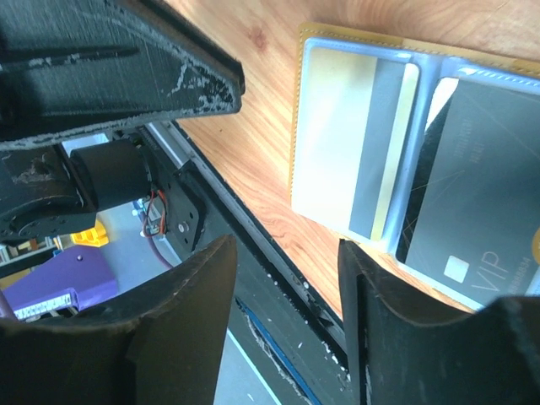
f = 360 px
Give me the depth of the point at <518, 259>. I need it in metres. Approximately 0.127 metres
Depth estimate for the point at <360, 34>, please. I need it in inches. Approximately 6.2 inches
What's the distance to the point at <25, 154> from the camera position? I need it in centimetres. Approximately 30.1 centimetres
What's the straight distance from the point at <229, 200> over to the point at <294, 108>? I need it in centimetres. Approximately 12.5 centimetres
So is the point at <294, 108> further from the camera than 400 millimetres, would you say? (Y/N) N
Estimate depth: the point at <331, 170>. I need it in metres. Approximately 0.184 metres
